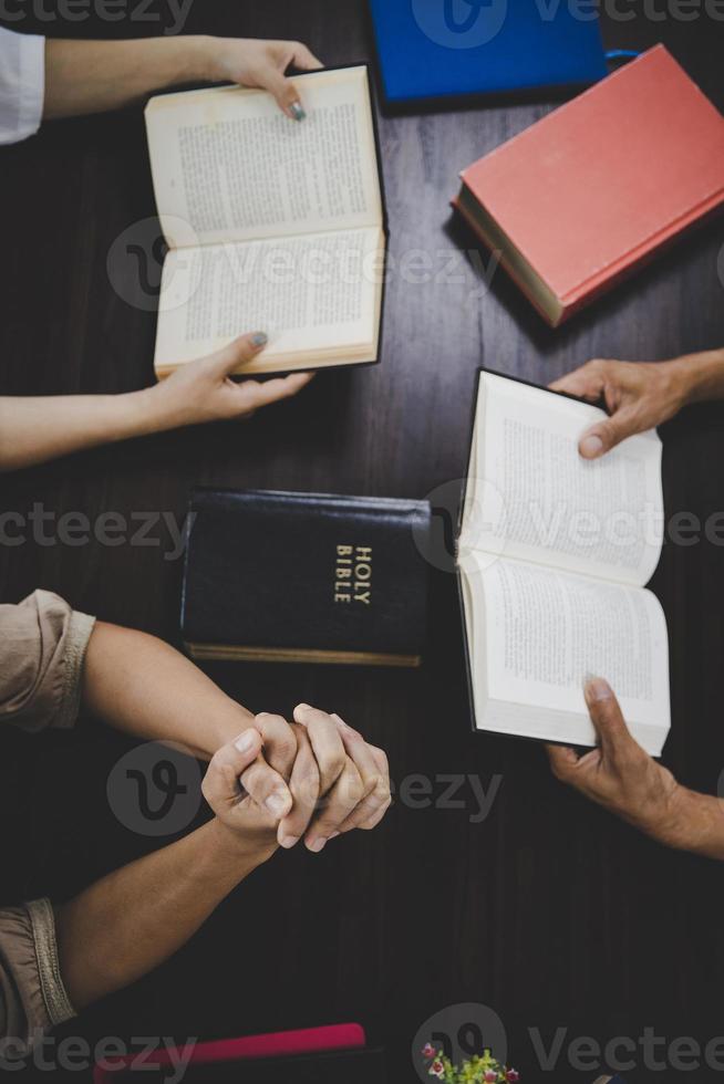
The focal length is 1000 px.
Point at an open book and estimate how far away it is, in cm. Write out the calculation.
Position in the image: (561, 571)
Edge pixels: (535, 388), (585, 743)
Apparent span = √((585 − 535)² + (743 − 388)²) = 359 px
True span ≈ 28.8 cm
Distance = focal length × true span ÷ apparent span = 1000 × 28.8 ÷ 359 = 80.2 cm
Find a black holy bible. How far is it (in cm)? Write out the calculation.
Position in the image: (306, 577)
Edge pixels: (186, 573), (425, 584)
Apparent span = √((425 − 186)² + (584 − 573)²) = 239 px
True span ≈ 19.2 cm
Distance = focal length × true span ÷ apparent span = 1000 × 19.2 ÷ 239 = 80.3 cm
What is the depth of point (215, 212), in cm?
87.2
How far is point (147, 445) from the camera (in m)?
0.88
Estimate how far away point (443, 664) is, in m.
0.85
